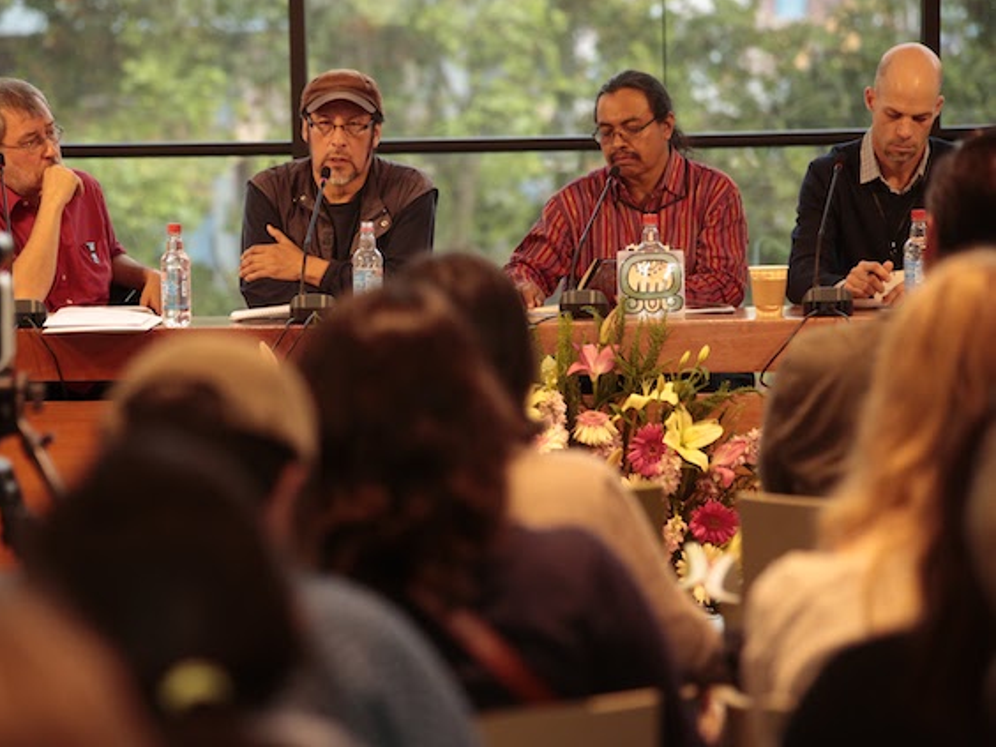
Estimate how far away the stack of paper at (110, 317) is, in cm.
675.6
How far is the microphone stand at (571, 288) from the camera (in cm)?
684.4
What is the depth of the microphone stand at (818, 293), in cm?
685.6
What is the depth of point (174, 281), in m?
7.45
